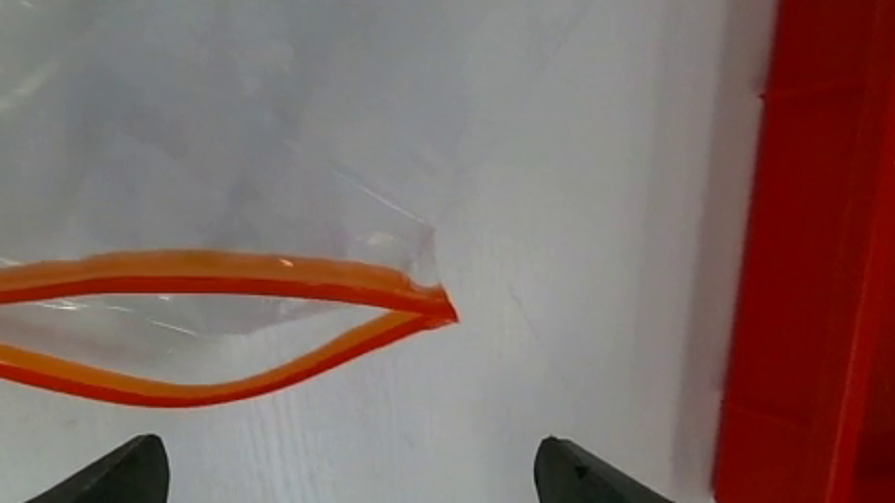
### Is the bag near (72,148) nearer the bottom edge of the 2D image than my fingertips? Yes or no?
No.

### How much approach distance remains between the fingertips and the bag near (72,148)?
Approximately 13.7 centimeters.

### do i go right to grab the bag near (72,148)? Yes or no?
No.

